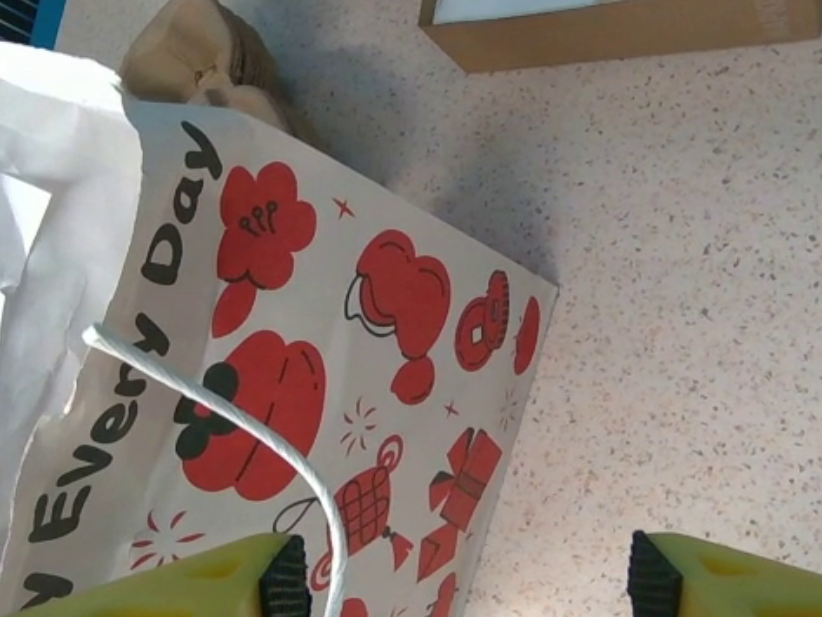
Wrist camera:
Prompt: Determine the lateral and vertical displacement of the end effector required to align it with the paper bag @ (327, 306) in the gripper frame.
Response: 4.6 centimetres left and 2.9 centimetres down

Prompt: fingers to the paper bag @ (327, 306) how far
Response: ~15.1 centimetres

